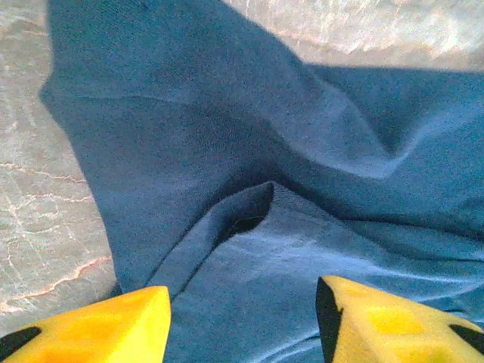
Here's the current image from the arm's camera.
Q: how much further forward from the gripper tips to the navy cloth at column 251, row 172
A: Around 5.7 cm.
